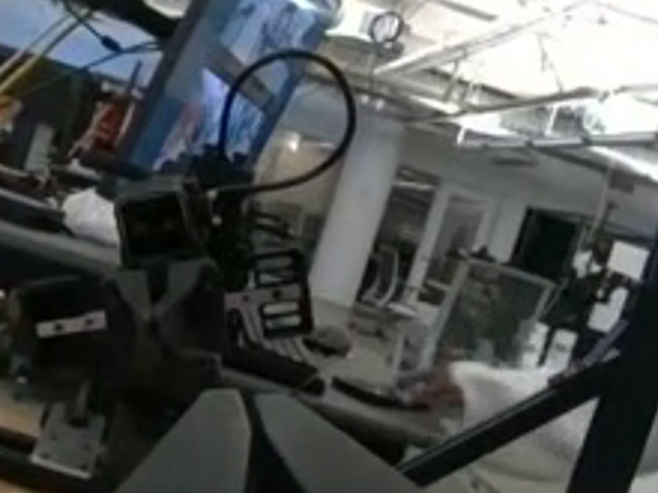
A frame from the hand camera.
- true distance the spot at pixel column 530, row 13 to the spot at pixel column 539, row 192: 98 cm.
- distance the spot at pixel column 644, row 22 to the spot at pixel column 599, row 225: 113 cm.
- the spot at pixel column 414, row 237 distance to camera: 528 cm.
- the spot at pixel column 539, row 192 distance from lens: 548 cm.
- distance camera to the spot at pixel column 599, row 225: 545 cm.
